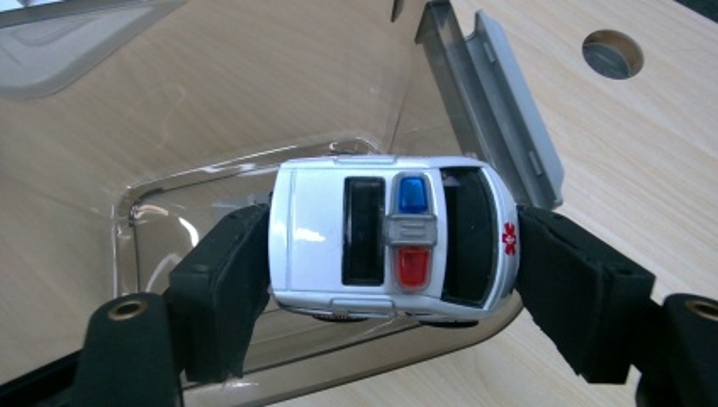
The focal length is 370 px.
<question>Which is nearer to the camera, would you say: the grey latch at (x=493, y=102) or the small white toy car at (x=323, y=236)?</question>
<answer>The small white toy car</answer>
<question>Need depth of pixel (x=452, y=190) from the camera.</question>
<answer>About 0.086 m</answer>
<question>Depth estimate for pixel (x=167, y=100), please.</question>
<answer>About 0.285 m</answer>
